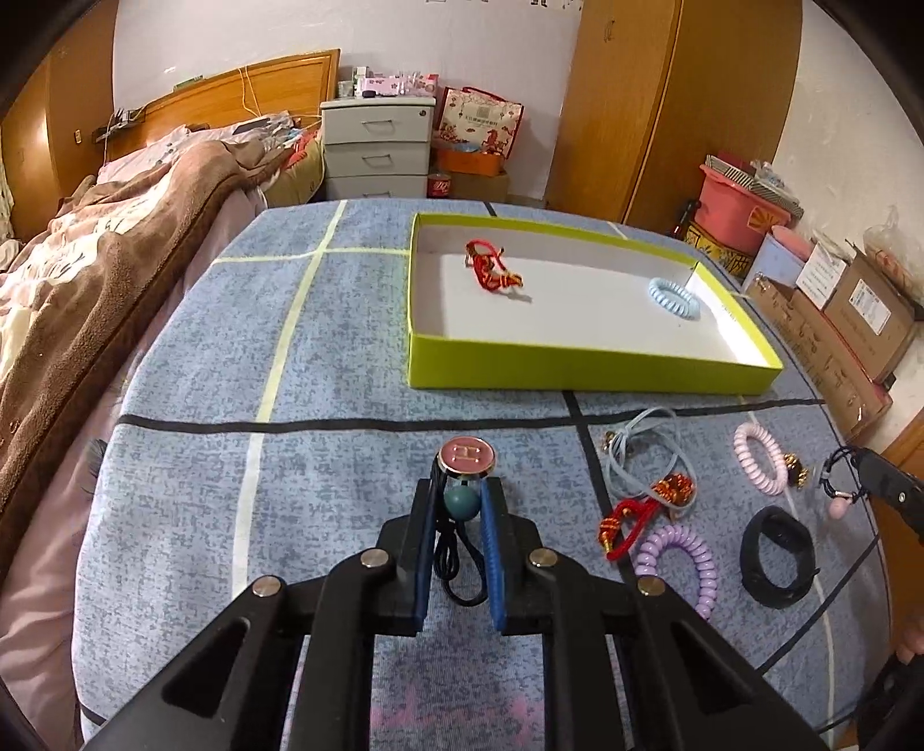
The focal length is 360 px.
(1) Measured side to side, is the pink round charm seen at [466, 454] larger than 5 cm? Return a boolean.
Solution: false
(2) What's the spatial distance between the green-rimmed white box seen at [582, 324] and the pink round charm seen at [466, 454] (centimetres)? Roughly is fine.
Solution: 14
